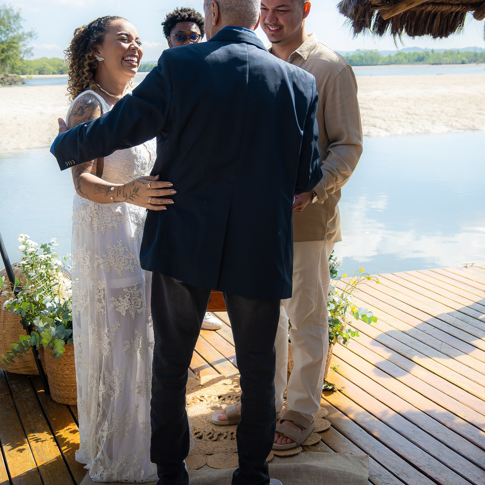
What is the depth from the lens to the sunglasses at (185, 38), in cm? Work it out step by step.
Edges: (170, 35), (201, 37)
True size parallel to the image plane ≈ 16.4 cm
Size in the image = √((201 - 170)² + (37 - 35)²) = 31 px
Focal length ≈ 760 px
Distance = focal length · true size / size in the image = 760 · 16.4 / 31 = 402.1 cm
